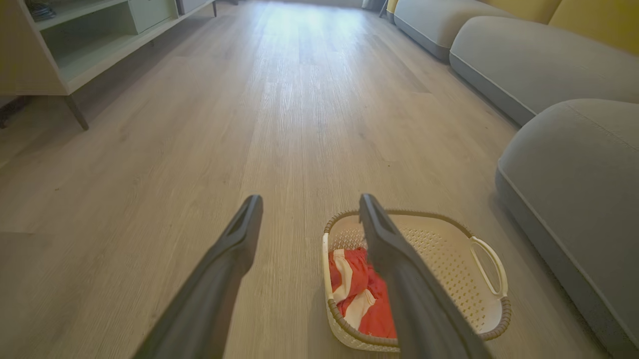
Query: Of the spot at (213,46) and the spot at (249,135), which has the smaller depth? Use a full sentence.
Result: Between the spot at (213,46) and the spot at (249,135), the lens is nearest to the spot at (249,135).
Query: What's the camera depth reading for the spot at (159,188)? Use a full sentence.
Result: The spot at (159,188) lies at roughly 28.0 in from the camera.
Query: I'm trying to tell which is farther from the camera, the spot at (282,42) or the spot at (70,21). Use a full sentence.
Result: When the spot at (282,42) and the spot at (70,21) are compared by camera distance, the farther is the spot at (282,42).
